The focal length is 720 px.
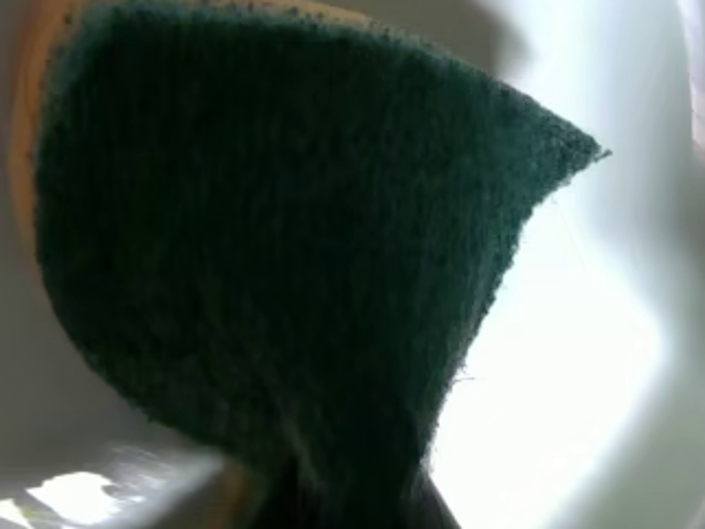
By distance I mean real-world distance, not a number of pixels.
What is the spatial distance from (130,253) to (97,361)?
0.051 ft

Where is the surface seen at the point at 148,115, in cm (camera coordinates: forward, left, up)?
(8.2, 2.4, 1.7)

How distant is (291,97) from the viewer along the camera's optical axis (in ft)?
0.269

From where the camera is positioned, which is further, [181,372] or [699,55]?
[699,55]

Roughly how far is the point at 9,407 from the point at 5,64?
41mm

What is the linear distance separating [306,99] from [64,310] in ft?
0.128

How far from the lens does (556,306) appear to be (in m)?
0.130

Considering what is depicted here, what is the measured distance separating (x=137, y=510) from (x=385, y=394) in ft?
0.141

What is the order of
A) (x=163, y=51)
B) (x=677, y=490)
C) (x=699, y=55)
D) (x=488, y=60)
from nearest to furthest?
(x=163, y=51)
(x=488, y=60)
(x=699, y=55)
(x=677, y=490)

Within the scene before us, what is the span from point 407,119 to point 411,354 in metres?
0.028

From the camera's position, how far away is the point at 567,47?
0.364 ft

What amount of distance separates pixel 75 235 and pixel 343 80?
3.7cm

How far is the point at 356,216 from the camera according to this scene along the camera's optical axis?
0.273 feet

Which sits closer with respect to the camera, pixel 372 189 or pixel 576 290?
pixel 372 189

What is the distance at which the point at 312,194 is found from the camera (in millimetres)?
83

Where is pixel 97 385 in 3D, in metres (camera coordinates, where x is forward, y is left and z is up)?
(0.092, 0.033, -0.016)

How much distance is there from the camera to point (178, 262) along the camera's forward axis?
0.281ft

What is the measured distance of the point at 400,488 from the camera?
0.267ft

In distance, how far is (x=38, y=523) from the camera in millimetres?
95

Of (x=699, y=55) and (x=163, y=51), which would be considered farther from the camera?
(x=699, y=55)

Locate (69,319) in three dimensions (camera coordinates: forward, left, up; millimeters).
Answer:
(88, 35, -7)

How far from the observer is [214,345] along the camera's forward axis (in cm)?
8.7

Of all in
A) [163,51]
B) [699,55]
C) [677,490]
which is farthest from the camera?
[677,490]
